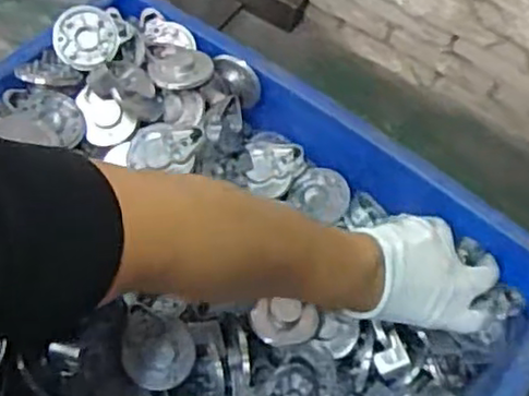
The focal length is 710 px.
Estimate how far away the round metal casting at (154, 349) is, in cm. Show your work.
Edges: (148, 309), (148, 390)
True span ≈ 7.0 cm
Span in pixels = 390 - 309 = 81 px
Distance from the camera = focal length × true span / span in pixels = 710 × 7.0 / 81 = 61.4 cm
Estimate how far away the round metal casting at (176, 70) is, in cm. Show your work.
Edges: (146, 68), (214, 68)
True span ≈ 6.6 cm
Span in pixels = 214 - 146 = 68 px
Distance from the camera = focal length × true span / span in pixels = 710 × 6.6 / 68 = 68.9 cm
